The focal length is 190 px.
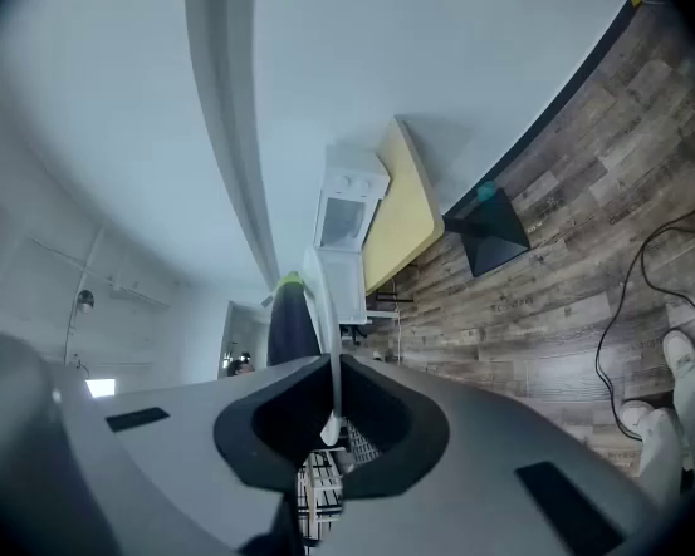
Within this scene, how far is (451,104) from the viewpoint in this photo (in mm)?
566

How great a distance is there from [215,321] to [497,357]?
3306 mm

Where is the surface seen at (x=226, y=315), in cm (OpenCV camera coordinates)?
(-185.8, 61.9, 262.1)

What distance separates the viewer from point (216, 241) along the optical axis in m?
1.342

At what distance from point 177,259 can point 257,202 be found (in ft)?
4.573

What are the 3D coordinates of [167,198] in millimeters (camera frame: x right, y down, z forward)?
(-1115, -470, 830)

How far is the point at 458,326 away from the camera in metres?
1.209

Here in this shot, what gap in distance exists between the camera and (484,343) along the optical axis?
986 mm

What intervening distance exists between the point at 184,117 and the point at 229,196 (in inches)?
19.08

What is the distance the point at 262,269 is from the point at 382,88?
1936 millimetres

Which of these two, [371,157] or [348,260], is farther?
[348,260]

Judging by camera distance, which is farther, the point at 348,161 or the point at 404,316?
the point at 404,316

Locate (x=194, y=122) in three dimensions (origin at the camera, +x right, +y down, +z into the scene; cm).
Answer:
(-59.6, -59.8, 46.2)

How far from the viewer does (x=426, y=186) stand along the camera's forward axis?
1.585 ft

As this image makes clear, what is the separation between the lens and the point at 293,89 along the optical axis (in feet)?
1.728

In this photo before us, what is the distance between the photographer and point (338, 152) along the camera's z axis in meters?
0.705

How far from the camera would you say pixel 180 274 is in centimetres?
210.4

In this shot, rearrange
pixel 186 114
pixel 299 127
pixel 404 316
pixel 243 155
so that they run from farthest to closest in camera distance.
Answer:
pixel 404 316 → pixel 243 155 → pixel 299 127 → pixel 186 114

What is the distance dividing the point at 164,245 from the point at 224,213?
1056 millimetres

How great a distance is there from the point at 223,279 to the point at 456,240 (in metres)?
2.653

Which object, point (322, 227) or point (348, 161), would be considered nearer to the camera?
point (348, 161)

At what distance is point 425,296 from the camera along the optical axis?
1600mm

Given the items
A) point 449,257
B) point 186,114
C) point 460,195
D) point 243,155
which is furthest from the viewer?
point 449,257
